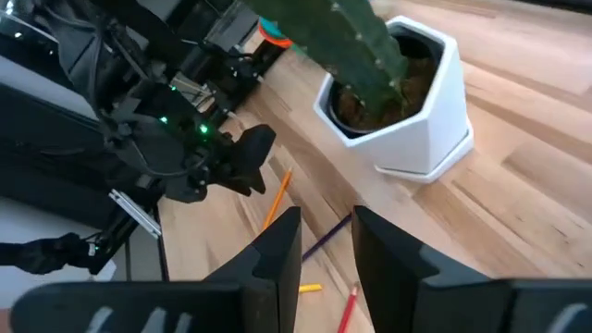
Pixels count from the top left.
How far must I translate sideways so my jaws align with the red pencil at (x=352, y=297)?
5.1 centimetres right or so.
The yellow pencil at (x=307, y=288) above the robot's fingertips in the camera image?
No.
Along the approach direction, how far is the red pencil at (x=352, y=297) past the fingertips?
The red pencil at (x=352, y=297): 18.5 centimetres.
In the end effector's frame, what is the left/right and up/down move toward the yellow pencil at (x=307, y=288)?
That's 0.2 centimetres left and 23.6 centimetres down.
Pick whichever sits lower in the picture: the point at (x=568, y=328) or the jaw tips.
The point at (x=568, y=328) is lower in the picture.
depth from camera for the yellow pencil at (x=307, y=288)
Close to 39.9 centimetres.
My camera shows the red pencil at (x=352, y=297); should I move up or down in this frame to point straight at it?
Move down in the image.
